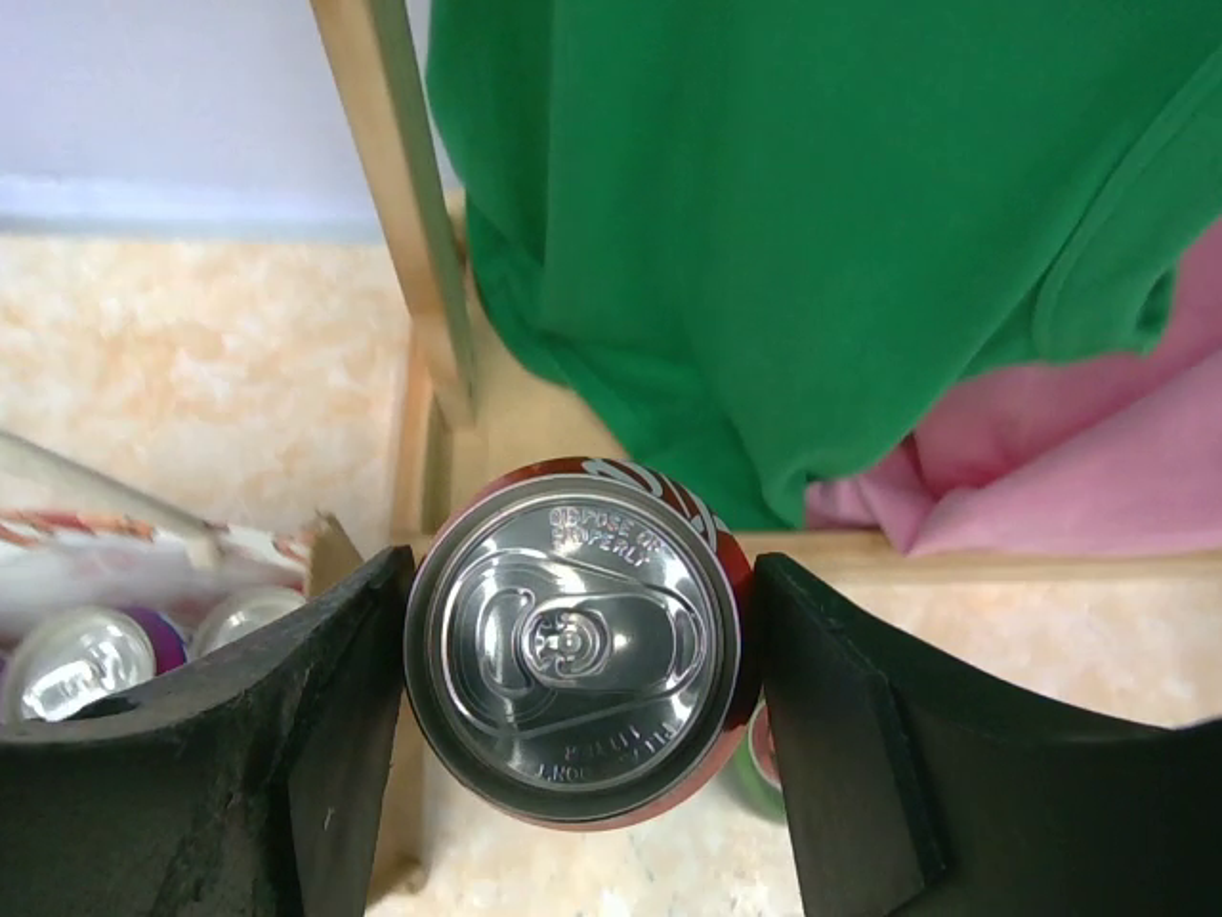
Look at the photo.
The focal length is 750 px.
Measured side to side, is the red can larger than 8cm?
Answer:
no
